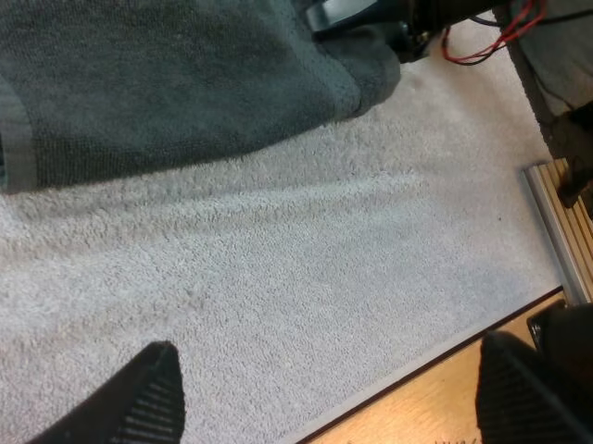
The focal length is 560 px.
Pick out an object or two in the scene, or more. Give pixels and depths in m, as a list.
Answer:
- flat towel [177,83]: 0.354 m

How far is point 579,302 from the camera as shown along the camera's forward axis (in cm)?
56.4

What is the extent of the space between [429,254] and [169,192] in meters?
0.224

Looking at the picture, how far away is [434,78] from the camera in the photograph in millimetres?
539

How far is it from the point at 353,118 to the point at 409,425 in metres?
0.234

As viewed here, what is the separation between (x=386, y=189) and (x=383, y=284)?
81 millimetres

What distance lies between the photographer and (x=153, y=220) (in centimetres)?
31.9

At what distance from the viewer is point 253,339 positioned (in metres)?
0.336

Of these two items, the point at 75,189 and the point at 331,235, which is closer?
the point at 75,189

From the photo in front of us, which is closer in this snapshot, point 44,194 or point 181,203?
point 44,194

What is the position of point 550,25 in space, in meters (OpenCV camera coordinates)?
(0.496, -0.425, 1.164)

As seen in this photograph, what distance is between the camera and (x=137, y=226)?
1.024 feet

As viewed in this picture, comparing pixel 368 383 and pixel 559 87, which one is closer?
pixel 368 383

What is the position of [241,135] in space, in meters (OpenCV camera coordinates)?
(-0.044, -0.064, 0.370)

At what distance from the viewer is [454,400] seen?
42.3cm

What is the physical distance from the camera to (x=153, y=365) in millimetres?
89

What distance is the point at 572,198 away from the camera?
1.951 feet

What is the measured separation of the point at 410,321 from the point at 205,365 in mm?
172
